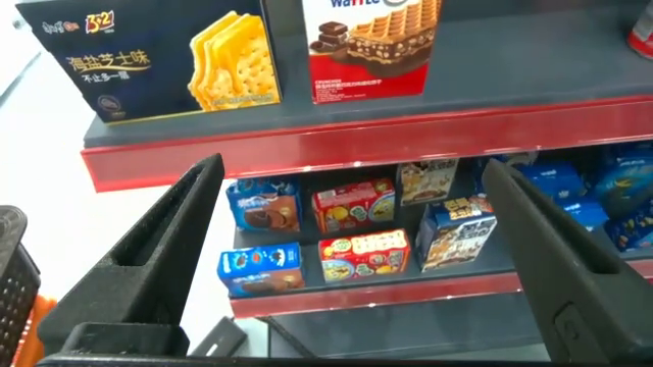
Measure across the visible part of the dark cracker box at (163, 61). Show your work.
Physical size ≈ 15.8 cm
Edges: (58, 61), (273, 61)
Size in pixels = 273 - 58 = 215 px
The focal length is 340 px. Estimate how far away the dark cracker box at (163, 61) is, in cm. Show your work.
Distance = focal length × physical size / size in pixels = 340 × 15.8 / 215 = 25.0 cm
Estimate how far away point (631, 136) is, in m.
0.307
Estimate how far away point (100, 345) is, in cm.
6.1
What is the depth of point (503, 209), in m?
0.111
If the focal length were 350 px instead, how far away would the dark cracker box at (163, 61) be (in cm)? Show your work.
Distance = focal length × physical size / size in pixels = 350 × 15.8 / 215 = 25.7 cm
